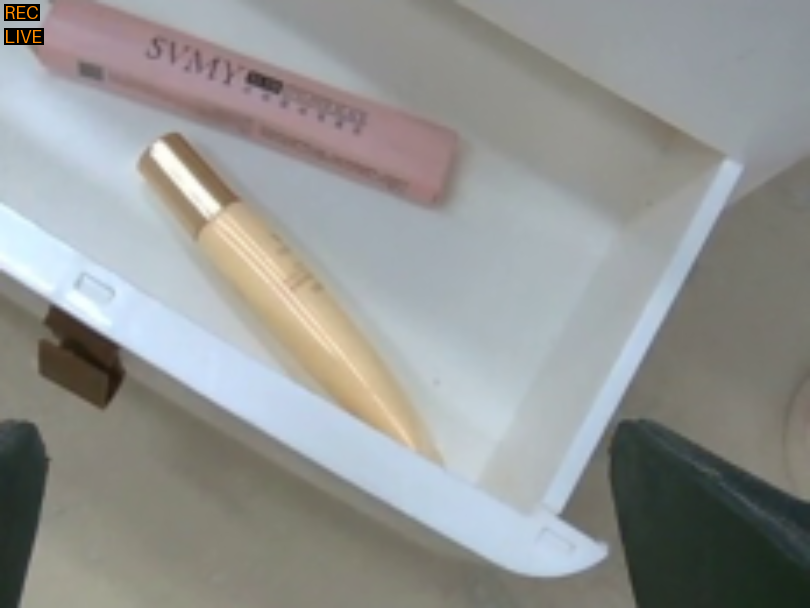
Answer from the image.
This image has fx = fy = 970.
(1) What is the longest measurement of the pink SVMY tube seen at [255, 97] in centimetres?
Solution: 13.1
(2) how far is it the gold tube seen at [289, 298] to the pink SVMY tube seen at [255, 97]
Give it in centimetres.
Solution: 6.2
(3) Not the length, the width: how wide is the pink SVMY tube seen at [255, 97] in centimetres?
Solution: 2.2
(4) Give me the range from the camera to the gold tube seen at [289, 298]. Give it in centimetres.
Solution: 27.9
